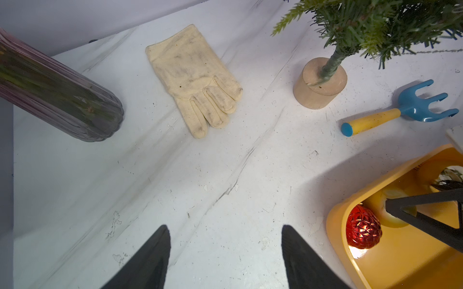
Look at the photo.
**Question:** Left or right of the claw is the shiny gold ornament at [390, 218]?
**Answer:** Right.

**Question:** What lateral offset do the fingertips have to make up to be aligned with the faceted red ornament at [363, 228]?
**Answer:** Right by 7.6 inches.

**Question:** How far forward along the tool axis does the faceted red ornament at [363, 228] sit relative to the gripper's fingertips?
**Answer:** Approximately 3.6 inches.

